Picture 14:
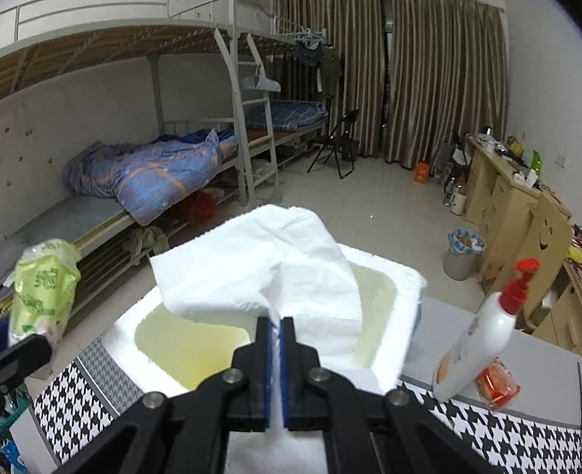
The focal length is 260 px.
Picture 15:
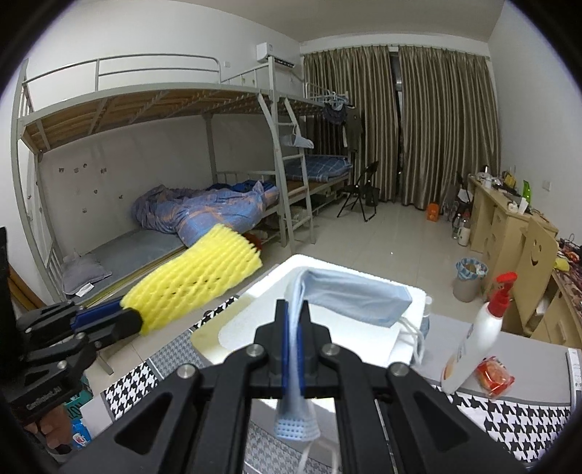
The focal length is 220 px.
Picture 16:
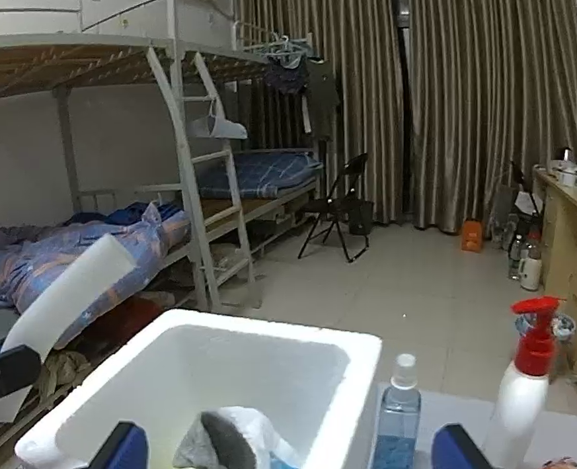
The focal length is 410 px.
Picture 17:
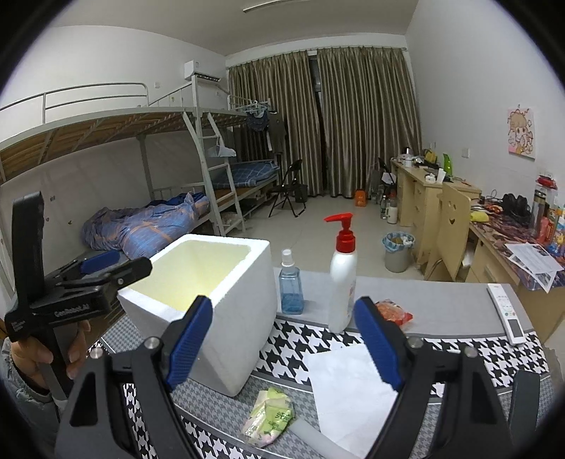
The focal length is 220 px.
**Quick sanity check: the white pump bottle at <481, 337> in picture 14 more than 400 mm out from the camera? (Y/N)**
N

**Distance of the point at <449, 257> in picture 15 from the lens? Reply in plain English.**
From where the picture was taken, the point at <449, 257> in picture 15 is about 1881 mm away.

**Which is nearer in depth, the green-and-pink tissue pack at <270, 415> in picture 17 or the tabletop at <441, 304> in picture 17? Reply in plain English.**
Looking at the green-and-pink tissue pack at <270, 415> in picture 17 and the tabletop at <441, 304> in picture 17, the camera sits closer to the green-and-pink tissue pack.

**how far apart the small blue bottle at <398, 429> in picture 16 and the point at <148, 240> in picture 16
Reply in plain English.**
The point at <148, 240> in picture 16 lies at a distance from the small blue bottle at <398, 429> in picture 16 of about 1422 mm.

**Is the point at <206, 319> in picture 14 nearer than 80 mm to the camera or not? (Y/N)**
N

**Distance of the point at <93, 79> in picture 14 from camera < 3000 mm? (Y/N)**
Y

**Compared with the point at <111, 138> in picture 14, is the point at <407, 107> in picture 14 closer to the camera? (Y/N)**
N

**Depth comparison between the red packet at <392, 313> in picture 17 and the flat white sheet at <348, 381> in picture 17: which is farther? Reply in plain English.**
Comparing how far the red packet at <392, 313> in picture 17 and the flat white sheet at <348, 381> in picture 17 are from the camera, the farther is the red packet.

